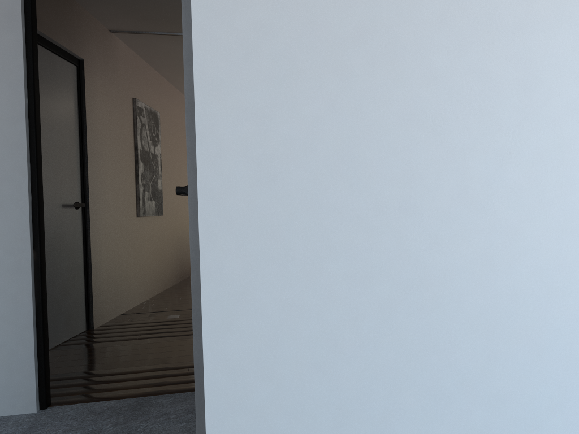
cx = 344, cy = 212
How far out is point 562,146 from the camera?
1.04 meters

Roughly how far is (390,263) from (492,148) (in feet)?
1.03

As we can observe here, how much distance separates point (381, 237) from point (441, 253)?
13 cm

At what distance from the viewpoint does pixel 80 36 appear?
3.79m

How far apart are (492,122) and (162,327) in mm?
3487

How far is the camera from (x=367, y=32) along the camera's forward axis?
1.01 metres

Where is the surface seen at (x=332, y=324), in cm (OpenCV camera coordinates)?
(-2, 23, 101)

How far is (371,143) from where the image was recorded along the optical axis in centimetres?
101

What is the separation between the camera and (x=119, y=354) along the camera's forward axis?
3166 millimetres

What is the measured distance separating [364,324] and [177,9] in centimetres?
372

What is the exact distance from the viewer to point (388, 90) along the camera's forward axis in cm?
101

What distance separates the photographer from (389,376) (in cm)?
101

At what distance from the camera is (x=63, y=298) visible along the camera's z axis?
3506mm

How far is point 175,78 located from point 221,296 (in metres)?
5.58

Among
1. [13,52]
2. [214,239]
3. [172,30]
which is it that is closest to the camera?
[214,239]

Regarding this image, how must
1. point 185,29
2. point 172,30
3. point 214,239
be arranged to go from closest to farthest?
1. point 214,239
2. point 185,29
3. point 172,30

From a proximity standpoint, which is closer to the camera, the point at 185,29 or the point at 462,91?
the point at 462,91

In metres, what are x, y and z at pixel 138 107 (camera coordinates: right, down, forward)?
(-2.04, -1.04, 4.93)

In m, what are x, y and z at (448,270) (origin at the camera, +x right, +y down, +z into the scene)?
(0.21, 0.12, 1.02)

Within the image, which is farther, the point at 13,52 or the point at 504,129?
the point at 13,52

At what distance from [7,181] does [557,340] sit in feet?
7.63

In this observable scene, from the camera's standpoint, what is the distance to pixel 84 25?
3.87 metres

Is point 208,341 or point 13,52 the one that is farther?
point 13,52
